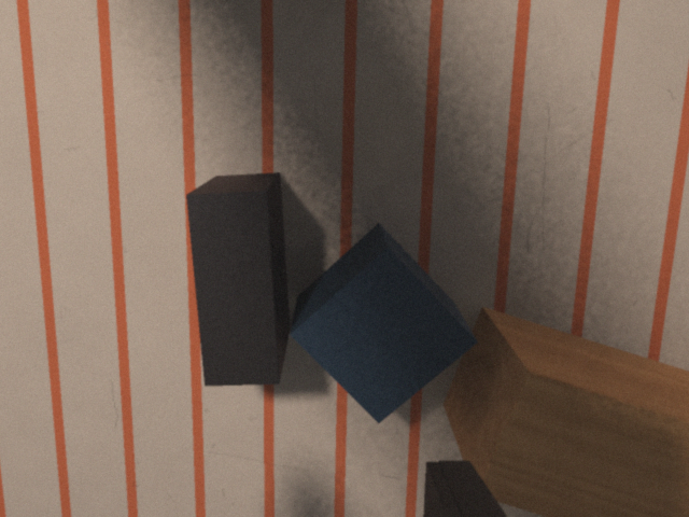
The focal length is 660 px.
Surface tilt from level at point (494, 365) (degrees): 90°
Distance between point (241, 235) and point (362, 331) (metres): 0.07 meters
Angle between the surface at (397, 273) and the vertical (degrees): 90°
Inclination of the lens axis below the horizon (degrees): 77°
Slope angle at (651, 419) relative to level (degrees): 0°
